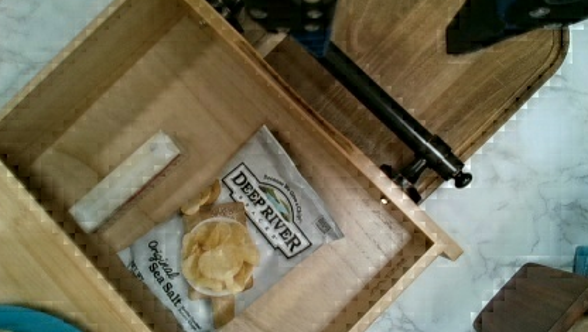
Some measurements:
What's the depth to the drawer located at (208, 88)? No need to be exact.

About 45 cm

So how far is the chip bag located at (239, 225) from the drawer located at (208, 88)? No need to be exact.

About 15 cm

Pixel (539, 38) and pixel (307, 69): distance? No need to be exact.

About 24 cm

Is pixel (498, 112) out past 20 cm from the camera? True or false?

True

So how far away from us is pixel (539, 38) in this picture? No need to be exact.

About 44 cm

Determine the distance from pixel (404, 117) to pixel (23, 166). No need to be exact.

About 38 cm

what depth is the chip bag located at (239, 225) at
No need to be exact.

About 40 cm

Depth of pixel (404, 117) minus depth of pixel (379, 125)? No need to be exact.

About -7 cm

